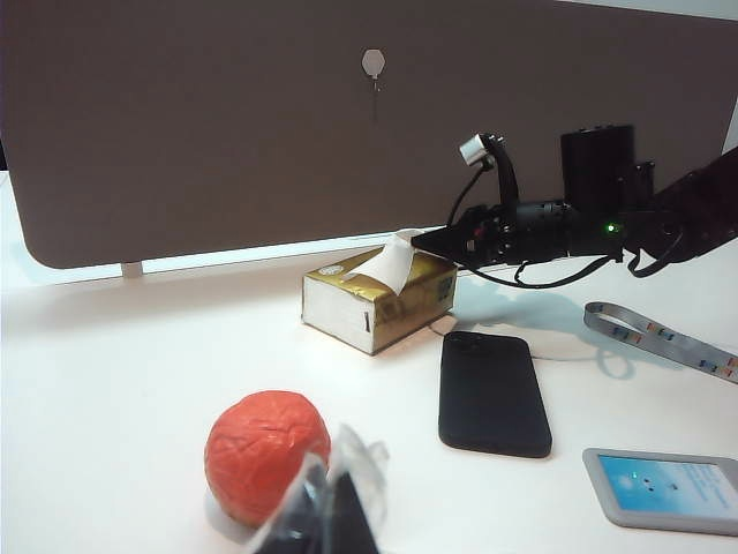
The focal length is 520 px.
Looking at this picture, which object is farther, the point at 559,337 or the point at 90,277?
the point at 90,277

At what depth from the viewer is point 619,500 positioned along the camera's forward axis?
12.89 inches

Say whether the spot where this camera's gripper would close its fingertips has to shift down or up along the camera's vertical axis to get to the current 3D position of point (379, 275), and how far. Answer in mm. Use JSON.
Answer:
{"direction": "up", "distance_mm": 41}

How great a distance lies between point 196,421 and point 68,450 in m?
0.084

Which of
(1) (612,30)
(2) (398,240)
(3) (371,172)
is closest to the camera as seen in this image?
(2) (398,240)

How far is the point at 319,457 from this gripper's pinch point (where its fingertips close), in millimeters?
214

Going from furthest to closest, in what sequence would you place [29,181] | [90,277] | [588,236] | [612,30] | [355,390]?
[612,30] > [90,277] > [29,181] > [588,236] > [355,390]

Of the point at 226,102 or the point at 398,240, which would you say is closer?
the point at 398,240

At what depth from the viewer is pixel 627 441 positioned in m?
0.388

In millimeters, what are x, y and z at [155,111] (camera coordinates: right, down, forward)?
(-245, -183, 577)

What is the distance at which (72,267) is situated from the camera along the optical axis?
23.73 inches

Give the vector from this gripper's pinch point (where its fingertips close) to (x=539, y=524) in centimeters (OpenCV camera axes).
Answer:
(10.5, 10.9, 21.9)

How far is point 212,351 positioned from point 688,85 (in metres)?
0.934

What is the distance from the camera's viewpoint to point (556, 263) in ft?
2.419

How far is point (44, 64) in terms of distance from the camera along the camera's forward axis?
0.517m

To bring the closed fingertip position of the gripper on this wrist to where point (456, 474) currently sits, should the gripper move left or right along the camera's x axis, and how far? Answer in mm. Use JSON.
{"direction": "right", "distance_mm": 61}

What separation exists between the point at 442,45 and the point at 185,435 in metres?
0.575

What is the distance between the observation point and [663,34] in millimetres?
862

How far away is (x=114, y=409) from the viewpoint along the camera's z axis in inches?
15.90

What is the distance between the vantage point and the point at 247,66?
60.1cm

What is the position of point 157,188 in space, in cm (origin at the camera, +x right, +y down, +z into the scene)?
(-25.7, -10.4, 60.9)

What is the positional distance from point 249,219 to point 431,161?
275 mm

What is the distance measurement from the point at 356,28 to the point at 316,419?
0.512 m

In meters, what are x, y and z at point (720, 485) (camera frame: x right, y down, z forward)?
(0.222, 0.135, 0.341)

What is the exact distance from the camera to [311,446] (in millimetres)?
292

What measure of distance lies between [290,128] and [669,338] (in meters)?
0.487
